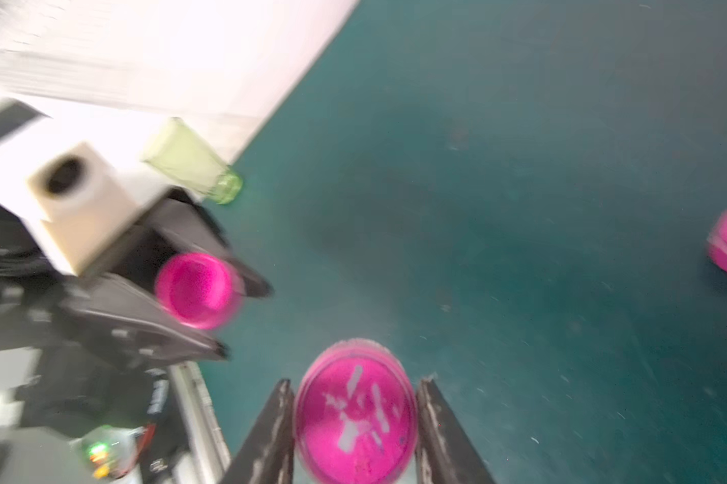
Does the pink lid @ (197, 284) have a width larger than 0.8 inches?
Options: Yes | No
Yes
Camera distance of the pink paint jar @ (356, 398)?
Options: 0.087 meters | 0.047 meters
0.087 meters
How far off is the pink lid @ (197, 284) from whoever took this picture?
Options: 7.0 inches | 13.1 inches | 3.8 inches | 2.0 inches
7.0 inches
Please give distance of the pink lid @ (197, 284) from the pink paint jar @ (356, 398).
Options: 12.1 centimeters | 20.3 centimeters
12.1 centimeters
